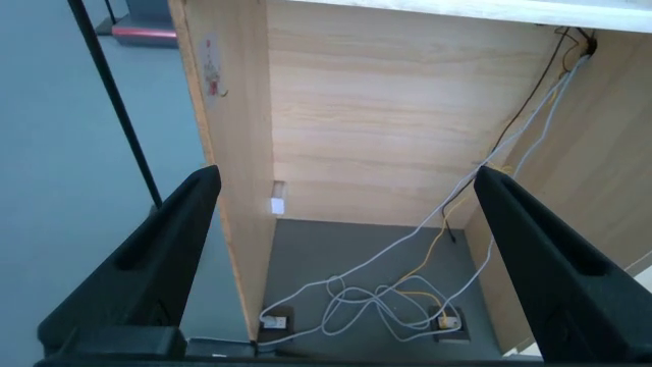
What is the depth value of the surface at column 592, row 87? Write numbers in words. seventy-seven centimetres
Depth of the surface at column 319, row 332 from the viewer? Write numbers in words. one hundred three centimetres
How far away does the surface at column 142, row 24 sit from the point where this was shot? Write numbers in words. one hundred sixty-nine centimetres
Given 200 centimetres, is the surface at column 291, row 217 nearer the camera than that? yes
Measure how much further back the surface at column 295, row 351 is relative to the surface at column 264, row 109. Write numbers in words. nineteen centimetres
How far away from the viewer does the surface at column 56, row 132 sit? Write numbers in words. one hundred forty-one centimetres
